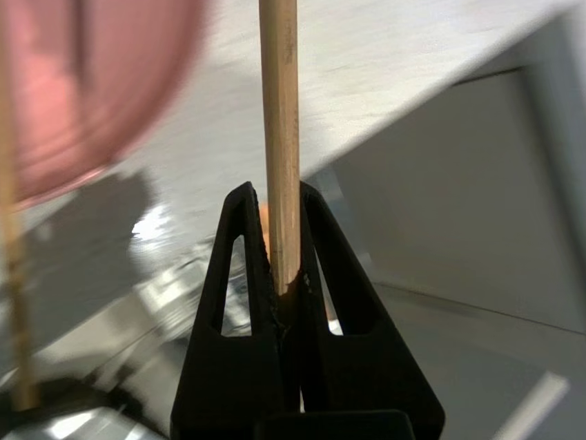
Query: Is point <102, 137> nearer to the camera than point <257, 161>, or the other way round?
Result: point <102, 137>
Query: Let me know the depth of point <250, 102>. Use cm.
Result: 23.1
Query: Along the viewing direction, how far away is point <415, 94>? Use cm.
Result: 29.2
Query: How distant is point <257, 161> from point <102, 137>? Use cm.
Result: 7.8
